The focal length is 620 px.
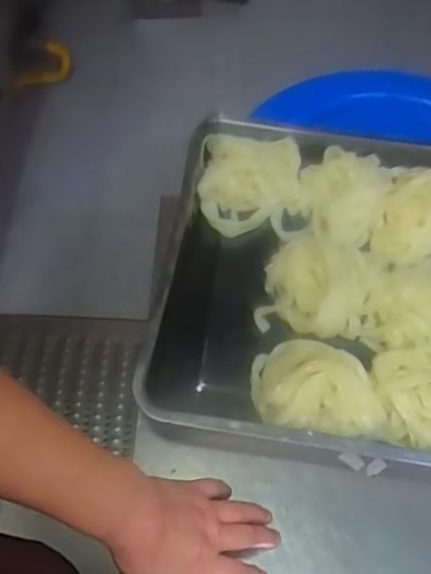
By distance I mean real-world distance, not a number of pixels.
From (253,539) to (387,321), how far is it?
0.26 meters

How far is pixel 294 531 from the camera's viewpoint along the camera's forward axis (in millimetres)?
541

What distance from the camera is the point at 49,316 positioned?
1453mm

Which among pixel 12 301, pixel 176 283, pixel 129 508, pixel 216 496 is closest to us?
pixel 129 508

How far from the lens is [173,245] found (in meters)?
0.65

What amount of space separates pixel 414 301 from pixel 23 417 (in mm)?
413

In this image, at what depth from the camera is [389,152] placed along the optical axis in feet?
2.36

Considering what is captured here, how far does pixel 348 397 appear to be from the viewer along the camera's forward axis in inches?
22.23

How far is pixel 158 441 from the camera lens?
0.58 m

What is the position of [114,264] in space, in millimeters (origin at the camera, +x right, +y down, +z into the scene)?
(-246, -55, 1500)

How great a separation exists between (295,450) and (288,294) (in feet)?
0.53

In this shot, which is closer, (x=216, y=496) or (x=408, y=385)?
(x=216, y=496)

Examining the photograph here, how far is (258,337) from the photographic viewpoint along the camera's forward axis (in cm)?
63.4

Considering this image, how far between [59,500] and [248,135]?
49.3 cm

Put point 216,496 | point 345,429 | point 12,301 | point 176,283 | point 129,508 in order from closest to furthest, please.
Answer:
point 129,508, point 216,496, point 345,429, point 176,283, point 12,301

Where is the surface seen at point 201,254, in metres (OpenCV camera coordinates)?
(-0.016, -0.036, 0.702)

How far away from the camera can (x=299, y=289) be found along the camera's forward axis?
0.65 m

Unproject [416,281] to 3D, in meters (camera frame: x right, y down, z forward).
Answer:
(0.205, -0.005, 0.646)

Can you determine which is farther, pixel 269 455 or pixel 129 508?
pixel 269 455

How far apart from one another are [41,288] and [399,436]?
1077mm

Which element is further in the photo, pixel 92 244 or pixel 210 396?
pixel 92 244

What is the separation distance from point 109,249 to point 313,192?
876 mm

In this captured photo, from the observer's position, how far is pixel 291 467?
22.50 inches
